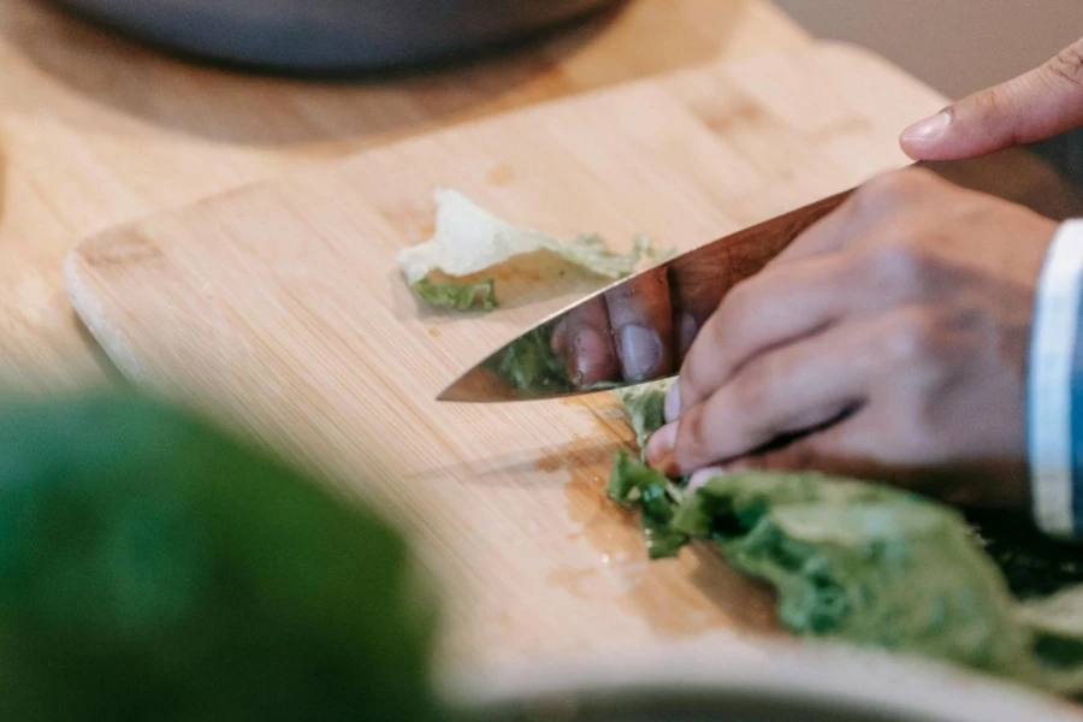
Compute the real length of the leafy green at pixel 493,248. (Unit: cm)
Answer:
~10.0 centimeters
